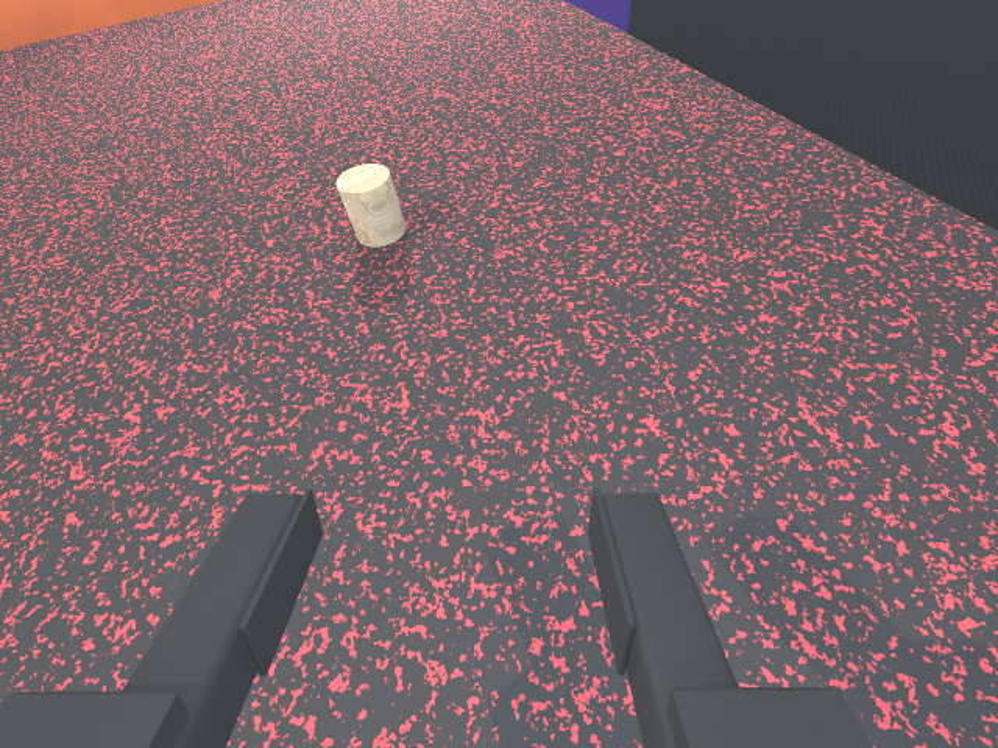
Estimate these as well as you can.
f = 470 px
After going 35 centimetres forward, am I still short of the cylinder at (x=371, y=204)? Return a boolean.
False
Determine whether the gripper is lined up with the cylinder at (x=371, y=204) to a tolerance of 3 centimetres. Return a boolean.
False
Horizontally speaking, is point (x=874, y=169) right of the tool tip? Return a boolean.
True
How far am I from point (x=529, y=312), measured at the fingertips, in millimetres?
132
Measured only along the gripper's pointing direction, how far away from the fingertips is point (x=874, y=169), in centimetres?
20.8
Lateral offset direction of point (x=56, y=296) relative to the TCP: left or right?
left
